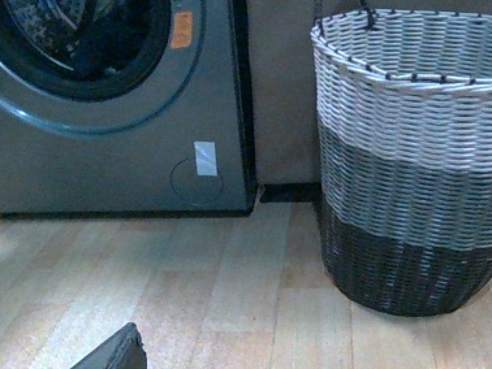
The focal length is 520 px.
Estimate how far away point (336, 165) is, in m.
0.790
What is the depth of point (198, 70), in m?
0.922
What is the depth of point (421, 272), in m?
0.790
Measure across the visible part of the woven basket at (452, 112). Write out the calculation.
Physical span ≈ 52.0 cm
Edges: (420, 314), (471, 14)
Apparent span = √((471 - 420)² + (314 - 14)²) = 304 px
